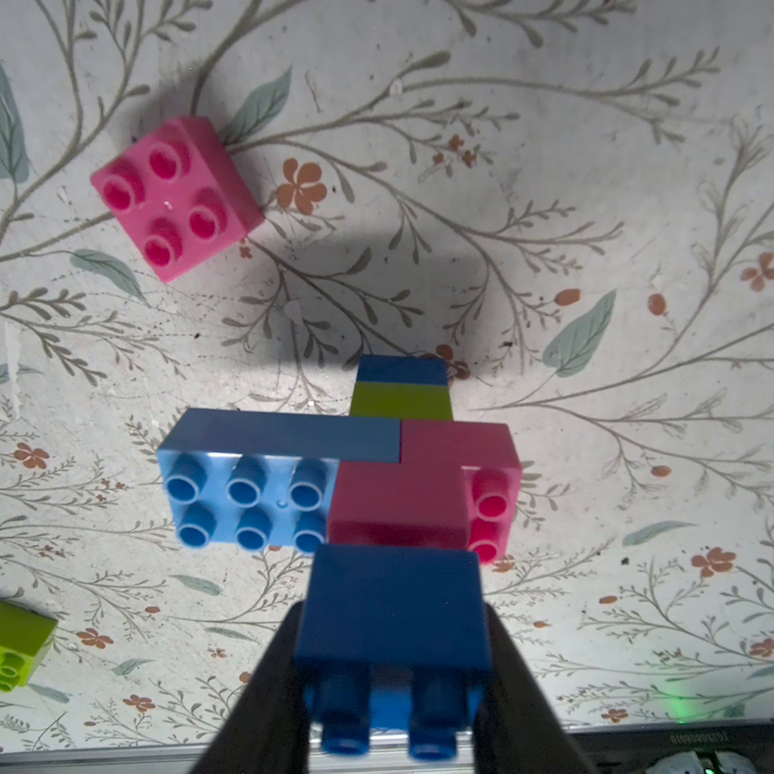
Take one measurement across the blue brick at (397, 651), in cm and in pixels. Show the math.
Physical size ≈ 3.2 cm
Endpoints: (297, 644), (490, 658)
Size in the image = sqrt((490 - 297)^2 + (658 - 644)^2) = 194 px
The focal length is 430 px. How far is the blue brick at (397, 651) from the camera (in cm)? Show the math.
Depth = focal length * physical size / size in the image = 430 * 3.2 / 194 = 7.1 cm
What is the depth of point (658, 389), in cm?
16.5
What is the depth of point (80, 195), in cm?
13.9
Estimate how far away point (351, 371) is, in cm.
16.5
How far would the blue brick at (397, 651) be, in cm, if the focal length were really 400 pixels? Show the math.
Depth = focal length * physical size / size in the image = 400 * 3.2 / 194 = 6.6 cm
